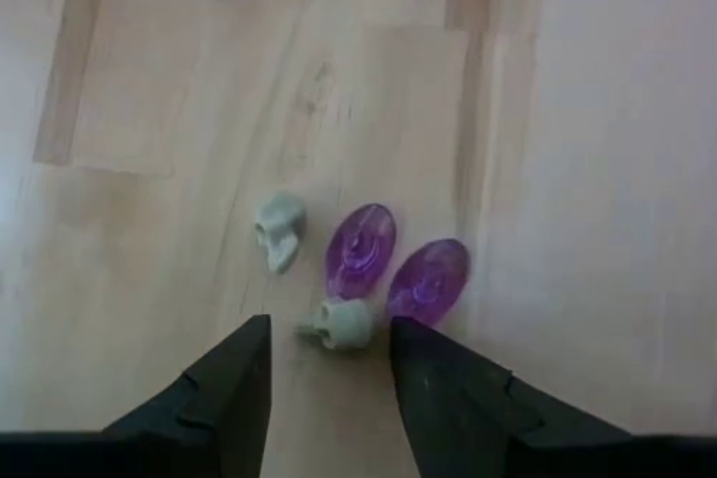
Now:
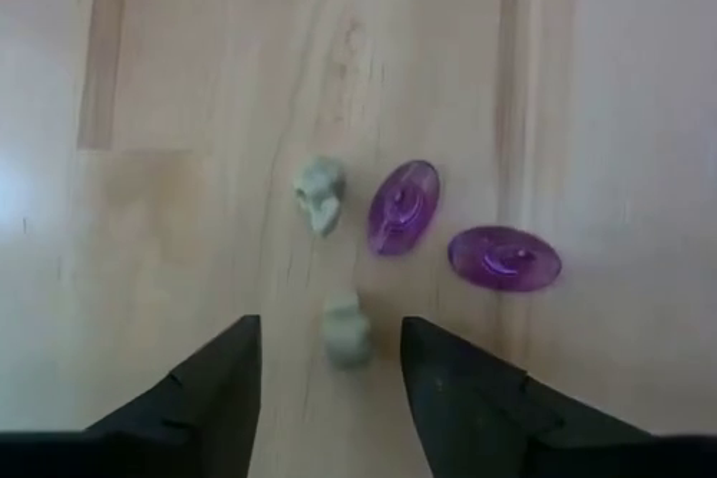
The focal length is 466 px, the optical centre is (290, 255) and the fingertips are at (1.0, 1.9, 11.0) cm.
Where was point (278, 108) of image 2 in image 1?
[243, 139]
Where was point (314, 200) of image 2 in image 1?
[273, 236]
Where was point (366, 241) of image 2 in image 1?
[323, 282]
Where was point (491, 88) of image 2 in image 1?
[451, 140]
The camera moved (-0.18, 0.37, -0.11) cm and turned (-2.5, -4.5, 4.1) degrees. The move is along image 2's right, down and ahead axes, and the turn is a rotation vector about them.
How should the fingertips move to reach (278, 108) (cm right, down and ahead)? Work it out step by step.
In image 1: (243, 139)
Lens distortion: small
Corrected for the turn = (243, 139) rotated by (2.5, 4.5, -4.1) degrees = (270, 120)
Disparity in y = 120 - 108 = 12 px
Pixels from centre = 120 - 255 = -135 px
Depth = (focal length * move down - pixels from centre * move ahead) / disparity = (466 * 0.37 - (-135) * (-0.11)) / 12 = (172.42 - 14.85) / 12 = 157.57 / 12 = 13.1 cm
Right of the camera = (x - centre x) * depth / focal length = (278 - 290) * 13.1 / 466 = -0.3 cm
Down from the camera = (y - centre y) * depth / focal length = (108 - 255) * 13.1 / 466 = -4.1 cm
From the fingertips = (right, down, depth) - fingertips = (-0.3, -4.1, 13.1) - (1.0, 1.9, 11.0) = (-1.3, -6.0, 2.1) cm
Between the fingers? no
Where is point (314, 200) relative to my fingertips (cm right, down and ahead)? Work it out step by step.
In image 1: (273, 236)
Lens distortion: small
Corrected for the turn = (273, 236) rotated by (2.5, 4.5, -4.1) degrees = (308, 216)
Disparity in y = 216 - 200 = 16 px
Pixels from centre = 216 - 255 = -39 px
Depth = (focal length * move down - pixels from centre * move ahead) / disparity = (466 * 0.37 - (-39) * (-0.11)) / 16 = (172.42 - 4.29) / 16 = 168.13 / 16 = 10.5 cm
Right of the camera = (x - centre x) * depth / focal length = (314 - 290) * 10.5 / 466 = 0.5 cm
Down from the camera = (y - centre y) * depth / focal length = (200 - 255) * 10.5 / 466 = -1.2 cm
From the fingertips = (right, down, depth) - fingertips = (0.5, -1.2, 10.5) - (1.0, 1.9, 11.0) = (-0.5, -3.1, -0.5) cm
Between the fingers? no
